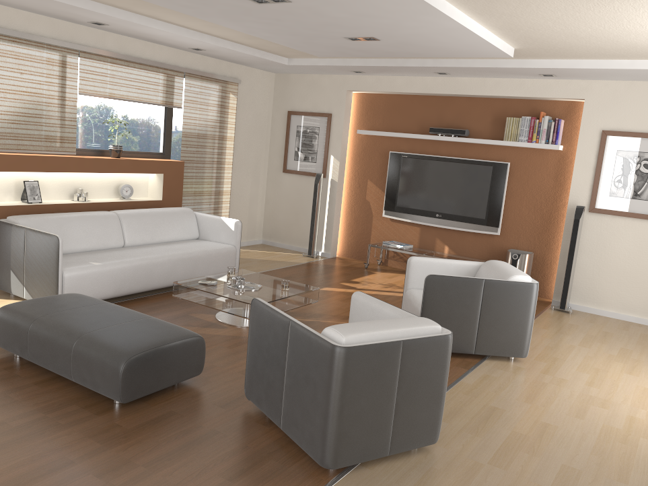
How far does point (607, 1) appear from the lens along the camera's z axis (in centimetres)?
370

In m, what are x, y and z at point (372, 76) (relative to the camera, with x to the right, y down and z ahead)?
(0.63, -2.18, 7.82)

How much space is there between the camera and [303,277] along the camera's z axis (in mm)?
7023

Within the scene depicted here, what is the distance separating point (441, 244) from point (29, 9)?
529cm

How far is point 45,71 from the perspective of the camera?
568cm

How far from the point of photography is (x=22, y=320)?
12.2ft

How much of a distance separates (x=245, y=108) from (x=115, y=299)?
12.4ft

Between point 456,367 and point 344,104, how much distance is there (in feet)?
15.1

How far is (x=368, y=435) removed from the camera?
9.52 ft

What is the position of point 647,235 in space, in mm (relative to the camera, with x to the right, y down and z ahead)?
(3392, -81, 6291)

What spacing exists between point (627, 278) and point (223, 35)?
197 inches

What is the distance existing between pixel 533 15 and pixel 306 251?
16.4ft

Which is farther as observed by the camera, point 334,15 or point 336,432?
point 334,15

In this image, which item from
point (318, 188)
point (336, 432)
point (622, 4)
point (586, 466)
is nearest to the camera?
point (336, 432)

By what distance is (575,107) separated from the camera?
22.3ft

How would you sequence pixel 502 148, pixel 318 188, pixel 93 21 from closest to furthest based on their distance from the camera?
1. pixel 93 21
2. pixel 502 148
3. pixel 318 188

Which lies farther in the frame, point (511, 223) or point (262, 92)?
point (262, 92)

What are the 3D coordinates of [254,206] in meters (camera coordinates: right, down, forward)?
(-1.02, -0.53, 8.76)

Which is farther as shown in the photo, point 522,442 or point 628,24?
point 628,24

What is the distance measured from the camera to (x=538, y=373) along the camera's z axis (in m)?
4.57

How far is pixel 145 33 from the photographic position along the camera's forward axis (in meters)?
6.13

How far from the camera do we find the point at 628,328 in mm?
6133

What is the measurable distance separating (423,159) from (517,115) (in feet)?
4.10
